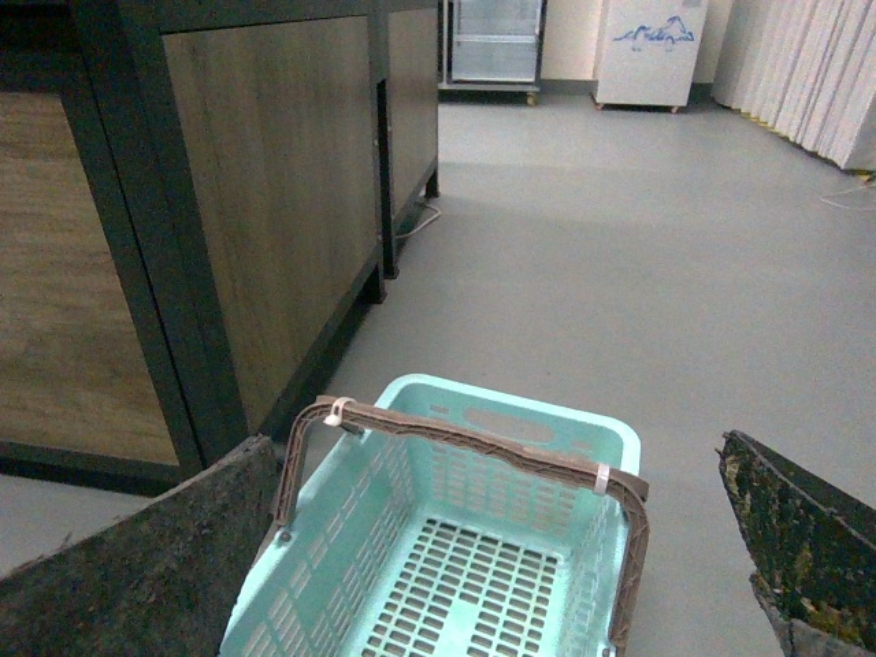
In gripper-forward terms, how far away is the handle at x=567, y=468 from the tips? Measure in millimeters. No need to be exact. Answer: Close to 196 mm.
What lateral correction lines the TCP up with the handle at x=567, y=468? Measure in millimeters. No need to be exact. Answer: Just about 79 mm to the right.
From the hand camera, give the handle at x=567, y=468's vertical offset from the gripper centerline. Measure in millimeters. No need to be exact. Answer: Target offset 192 mm down.
